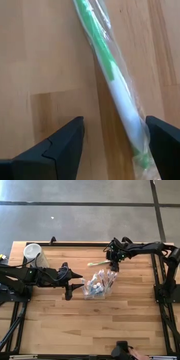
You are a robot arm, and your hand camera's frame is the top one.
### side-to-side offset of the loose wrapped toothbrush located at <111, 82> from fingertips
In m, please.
0.005 meters left

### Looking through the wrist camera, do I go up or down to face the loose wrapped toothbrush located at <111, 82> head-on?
up

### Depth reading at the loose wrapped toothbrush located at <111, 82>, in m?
roughly 0.091 meters

